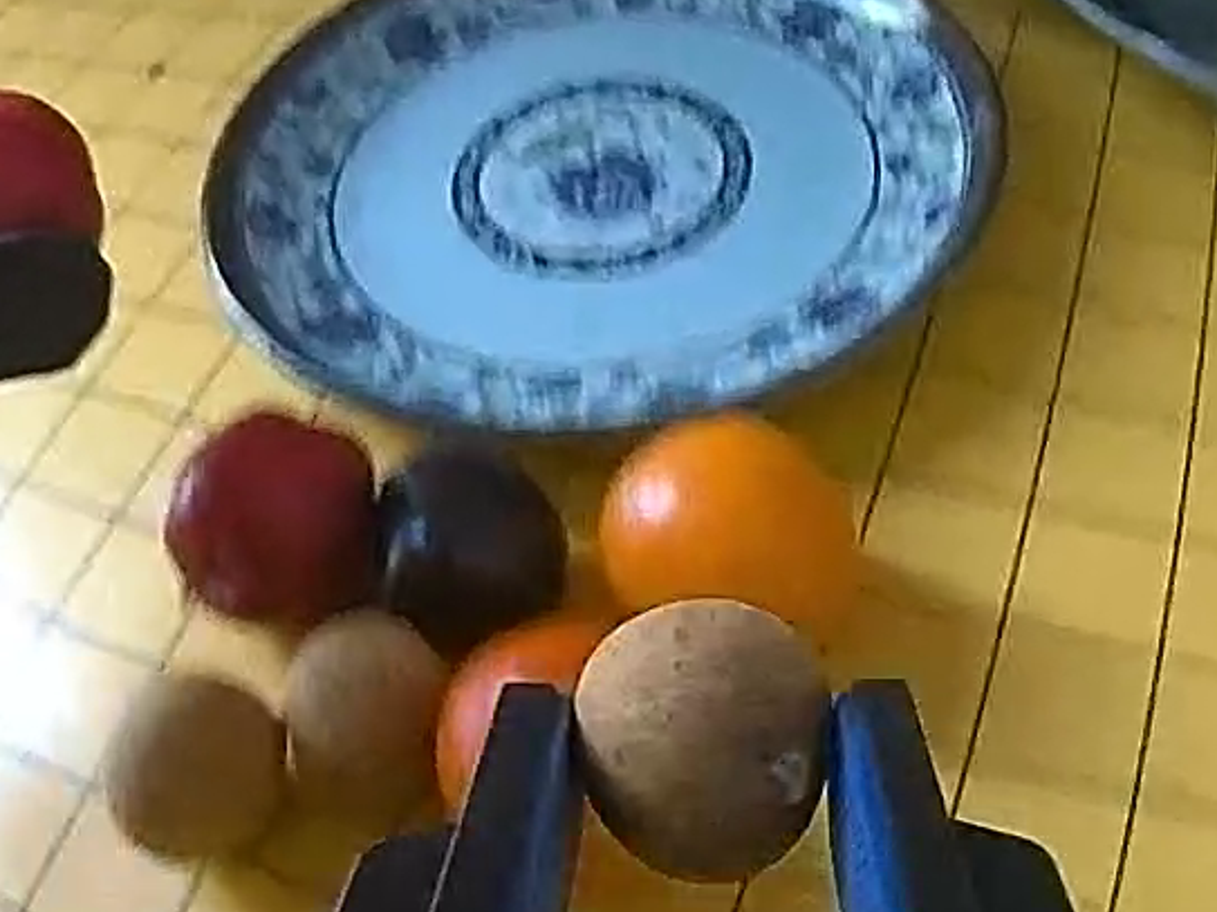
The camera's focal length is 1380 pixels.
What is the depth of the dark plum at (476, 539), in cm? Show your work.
Physical size ≈ 2.7 cm
Edge pixels: (398, 619), (537, 479)
Apparent size = √((537 − 398)² + (619 − 479)²) = 197 px
Depth = focal length × physical size ÷ apparent size = 1380 × 2.7 ÷ 197 = 18.9 cm
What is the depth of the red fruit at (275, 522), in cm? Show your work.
Physical size ≈ 3.0 cm
Edge pixels: (250, 623), (303, 417)
Apparent size = √((303 − 250)² + (623 − 417)²) = 213 px
Depth = focal length × physical size ÷ apparent size = 1380 × 3.0 ÷ 213 = 19.4 cm
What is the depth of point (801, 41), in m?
0.280
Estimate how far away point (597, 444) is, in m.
0.219
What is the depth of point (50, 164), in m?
0.163
